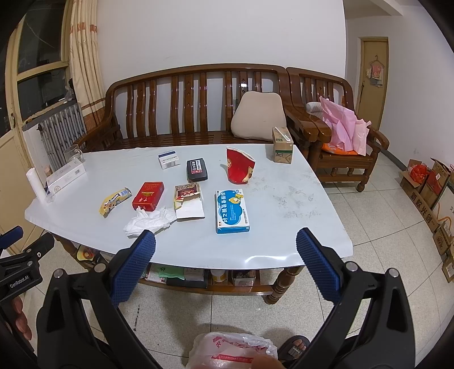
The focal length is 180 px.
### Give me the width of the drink carton at pixel (282, 145), please. I need it in cm.
5.9 cm

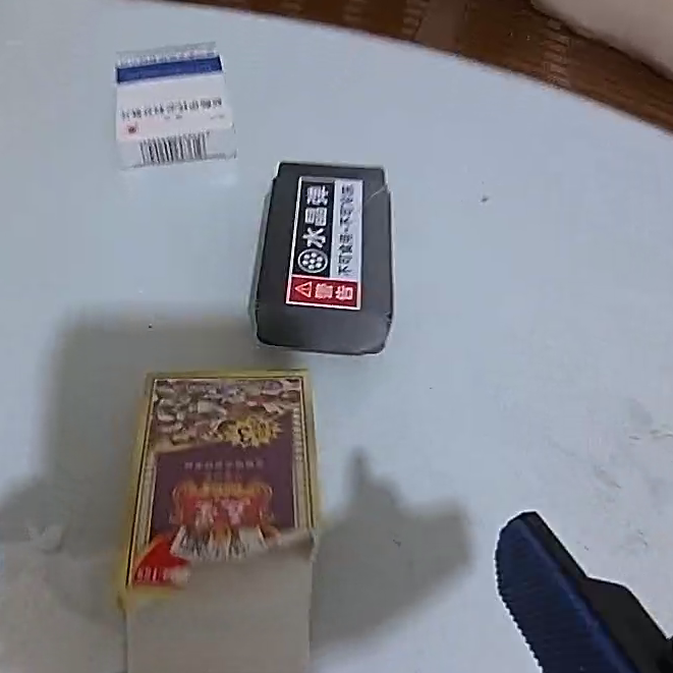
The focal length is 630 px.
### Give me the width of the black box at pixel (325, 258), please. I need it in cm.
5.3 cm

